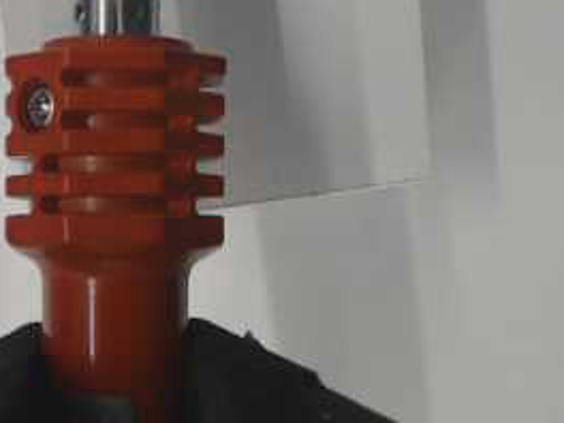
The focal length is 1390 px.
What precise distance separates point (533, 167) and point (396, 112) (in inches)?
1.35

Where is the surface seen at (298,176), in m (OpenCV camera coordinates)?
(0.002, -0.005, 0.186)

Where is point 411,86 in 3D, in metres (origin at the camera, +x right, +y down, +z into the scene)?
(0.017, -0.016, 0.188)

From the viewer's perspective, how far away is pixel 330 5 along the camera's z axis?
183 mm

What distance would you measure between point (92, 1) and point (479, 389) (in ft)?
0.317

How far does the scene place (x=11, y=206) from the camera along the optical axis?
0.200 metres

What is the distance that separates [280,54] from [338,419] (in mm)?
81

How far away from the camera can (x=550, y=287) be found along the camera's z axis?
8.54 inches

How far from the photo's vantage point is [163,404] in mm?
148

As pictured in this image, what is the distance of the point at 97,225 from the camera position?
14.4 centimetres

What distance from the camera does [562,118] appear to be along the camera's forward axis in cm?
21.2

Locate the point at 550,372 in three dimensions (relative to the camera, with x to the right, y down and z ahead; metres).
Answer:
(0.041, 0.025, 0.219)

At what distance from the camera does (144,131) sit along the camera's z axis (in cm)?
14.5

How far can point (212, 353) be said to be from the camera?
0.139 metres

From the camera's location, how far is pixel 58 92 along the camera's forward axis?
0.476 feet

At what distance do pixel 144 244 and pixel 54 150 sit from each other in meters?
0.014
